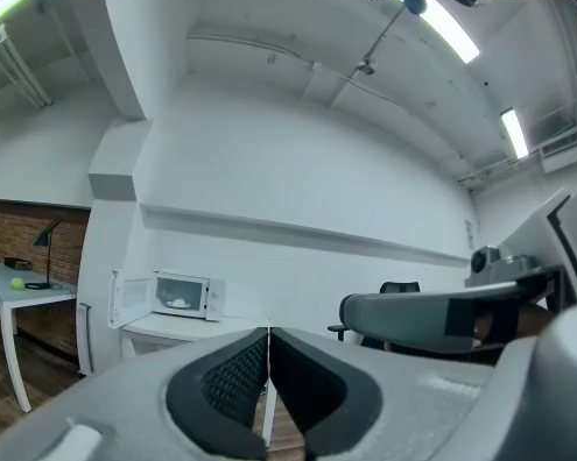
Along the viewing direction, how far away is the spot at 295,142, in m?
about 1.63 meters

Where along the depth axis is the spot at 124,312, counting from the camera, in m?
about 0.53 meters

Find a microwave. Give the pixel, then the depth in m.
182,293, 0.90 meters

